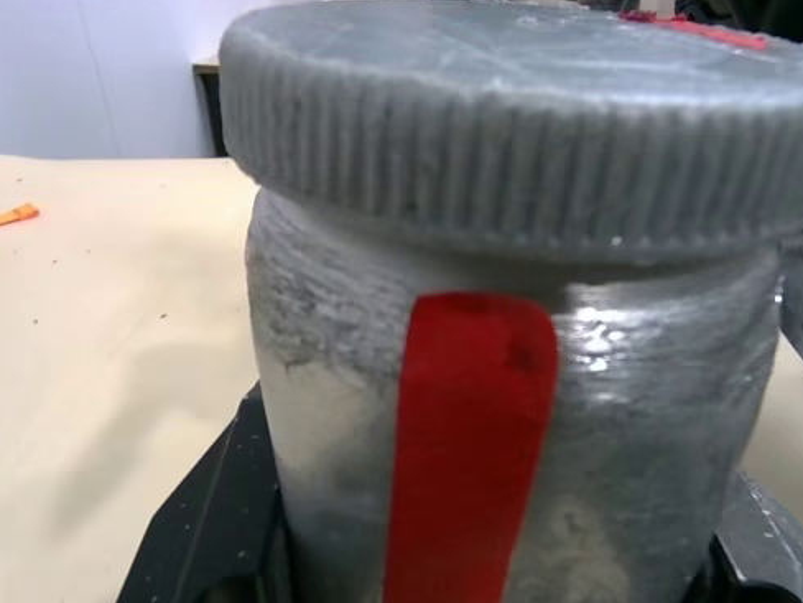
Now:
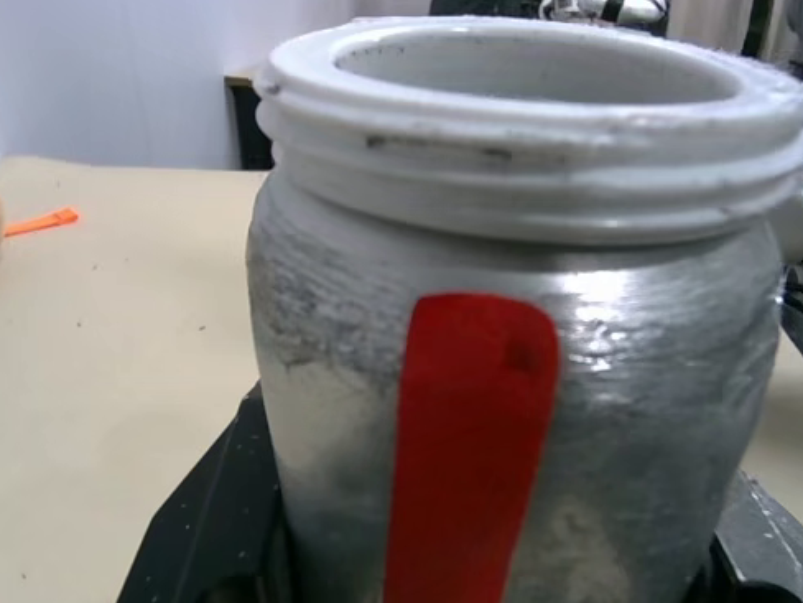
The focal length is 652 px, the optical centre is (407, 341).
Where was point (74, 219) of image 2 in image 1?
[36, 215]
